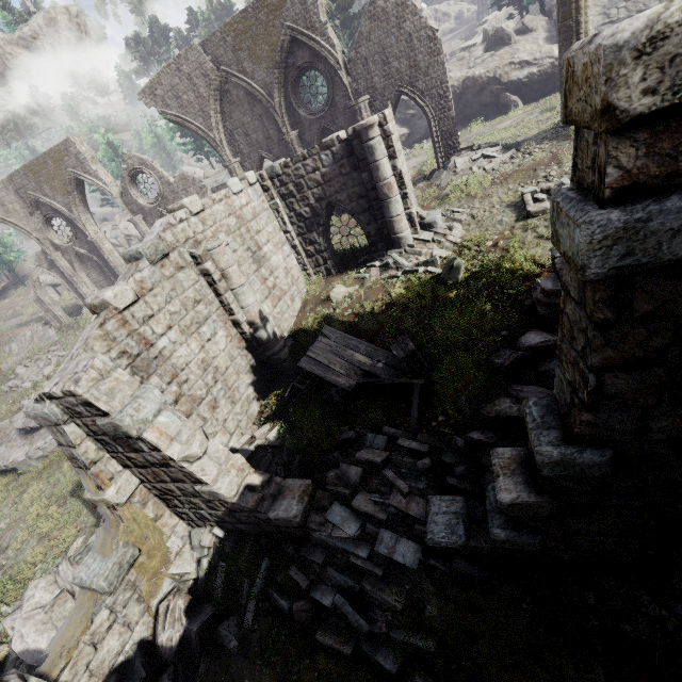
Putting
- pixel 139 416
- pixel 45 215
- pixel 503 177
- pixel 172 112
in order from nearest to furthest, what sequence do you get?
1. pixel 139 416
2. pixel 503 177
3. pixel 172 112
4. pixel 45 215

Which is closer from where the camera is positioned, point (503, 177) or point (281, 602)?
point (281, 602)

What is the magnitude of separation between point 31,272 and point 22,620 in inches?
2621

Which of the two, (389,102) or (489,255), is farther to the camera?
(389,102)

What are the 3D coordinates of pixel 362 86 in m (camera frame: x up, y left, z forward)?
(11.65, -1.00, 15.62)

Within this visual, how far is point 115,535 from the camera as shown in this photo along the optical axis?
6.45m

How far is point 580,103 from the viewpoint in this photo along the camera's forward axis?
2105mm

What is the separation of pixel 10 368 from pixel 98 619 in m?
25.9

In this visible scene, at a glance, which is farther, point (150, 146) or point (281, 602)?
point (150, 146)

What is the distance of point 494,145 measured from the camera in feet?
50.8

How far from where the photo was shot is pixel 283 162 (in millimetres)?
12133

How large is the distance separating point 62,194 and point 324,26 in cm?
1906

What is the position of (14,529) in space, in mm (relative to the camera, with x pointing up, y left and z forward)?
(-6485, 11262, 11758)

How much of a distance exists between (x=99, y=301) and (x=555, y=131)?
57.7ft

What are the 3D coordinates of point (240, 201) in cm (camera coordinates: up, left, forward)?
(465, 337, 1140)

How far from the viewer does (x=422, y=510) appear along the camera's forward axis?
6.01 metres

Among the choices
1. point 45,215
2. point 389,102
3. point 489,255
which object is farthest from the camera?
point 45,215

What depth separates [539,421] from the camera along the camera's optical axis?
12.6ft

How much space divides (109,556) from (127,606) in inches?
40.7

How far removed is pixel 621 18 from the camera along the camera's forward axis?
20.5 meters

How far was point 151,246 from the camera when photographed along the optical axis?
7961 mm

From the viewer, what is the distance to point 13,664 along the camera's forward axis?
25.1 ft

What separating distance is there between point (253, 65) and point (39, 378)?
21.1 meters
